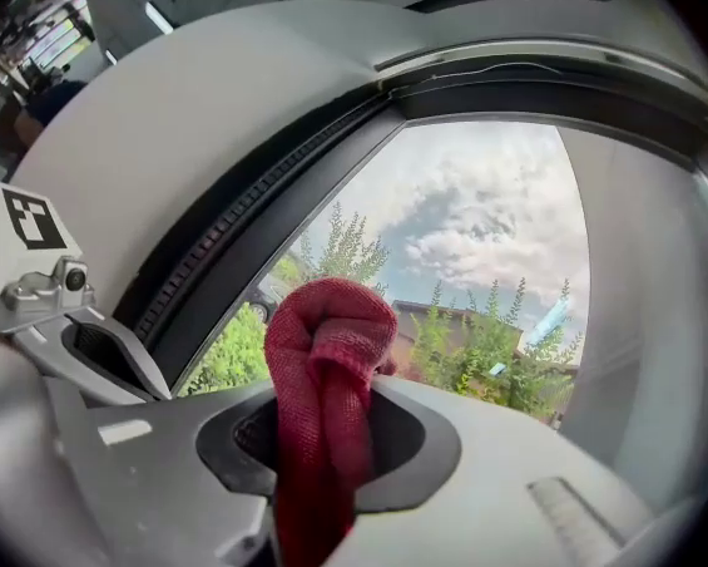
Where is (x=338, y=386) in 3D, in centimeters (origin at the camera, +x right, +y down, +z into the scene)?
(-0.6, 4.4, 7.4)

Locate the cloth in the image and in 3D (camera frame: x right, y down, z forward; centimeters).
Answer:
(326, 378), at (-1.2, 4.1, 7.7)

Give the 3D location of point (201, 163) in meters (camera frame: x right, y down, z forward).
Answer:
(-0.204, -0.164, 0.184)

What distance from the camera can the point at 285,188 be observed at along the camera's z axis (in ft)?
0.803

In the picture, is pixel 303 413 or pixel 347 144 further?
pixel 347 144

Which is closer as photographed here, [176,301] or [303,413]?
[303,413]

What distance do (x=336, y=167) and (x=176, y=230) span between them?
0.266 metres

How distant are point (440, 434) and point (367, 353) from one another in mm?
41

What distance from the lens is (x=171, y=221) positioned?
181mm

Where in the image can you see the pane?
(476, 254)

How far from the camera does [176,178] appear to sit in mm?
167

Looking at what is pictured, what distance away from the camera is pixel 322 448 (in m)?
0.067

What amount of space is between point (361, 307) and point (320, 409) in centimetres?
4.9

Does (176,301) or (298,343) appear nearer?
(298,343)

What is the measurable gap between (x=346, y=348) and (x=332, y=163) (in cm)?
31.3

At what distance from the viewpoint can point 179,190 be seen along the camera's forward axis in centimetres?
17.6

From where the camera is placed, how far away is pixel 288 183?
0.246m

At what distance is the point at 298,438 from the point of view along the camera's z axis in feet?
0.218

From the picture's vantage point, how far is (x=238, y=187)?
214 millimetres
